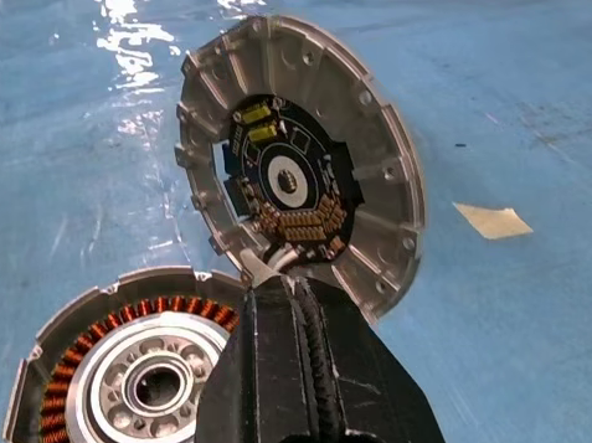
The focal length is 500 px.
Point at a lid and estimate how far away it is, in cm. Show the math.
Position in the image: (298, 159)
Edges: (230, 30), (374, 319)
Size in pixels = √((374 − 230)² + (319 − 30)²) = 323 px
Real size ≈ 8.5 cm
Distance = focal length × real size / size in pixels = 500 × 8.5 / 323 = 13.2 cm
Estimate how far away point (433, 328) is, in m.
0.203
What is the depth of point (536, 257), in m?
0.226
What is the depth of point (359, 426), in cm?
6.0
